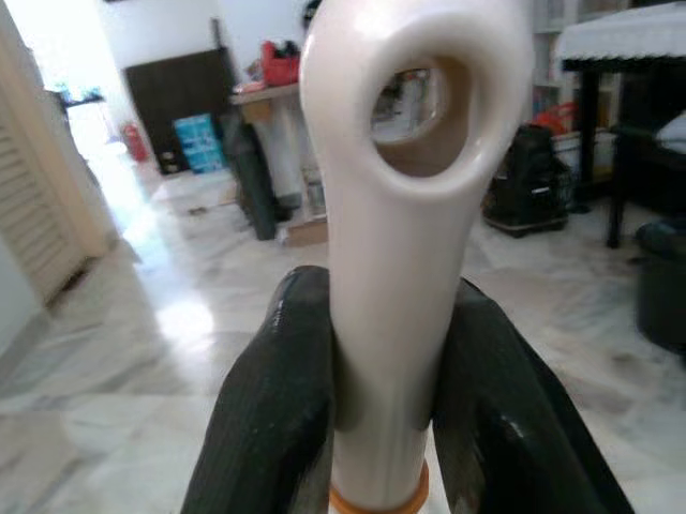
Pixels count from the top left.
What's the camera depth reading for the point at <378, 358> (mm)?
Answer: 68 millimetres
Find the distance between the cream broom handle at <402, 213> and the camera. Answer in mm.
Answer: 60 millimetres
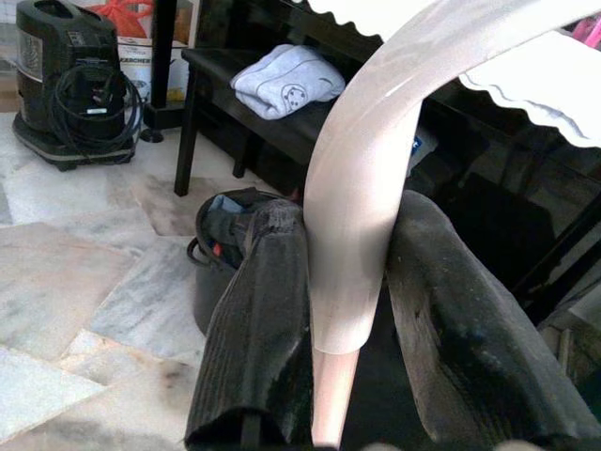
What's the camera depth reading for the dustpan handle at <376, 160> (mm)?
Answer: 71 millimetres
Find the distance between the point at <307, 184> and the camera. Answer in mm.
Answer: 84 millimetres
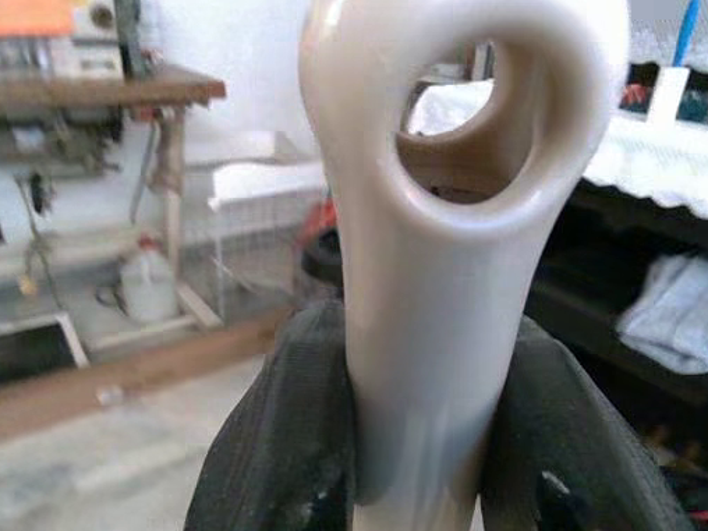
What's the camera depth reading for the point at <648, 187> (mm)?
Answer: 892 millimetres
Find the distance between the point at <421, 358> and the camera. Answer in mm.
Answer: 63 millimetres
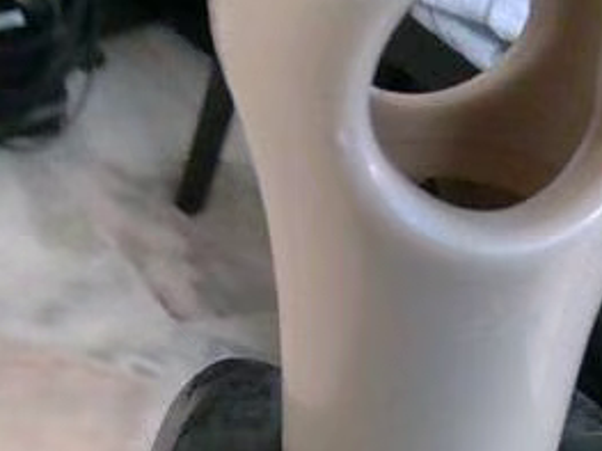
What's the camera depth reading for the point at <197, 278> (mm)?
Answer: 1133 millimetres
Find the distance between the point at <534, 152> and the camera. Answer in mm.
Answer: 65 millimetres
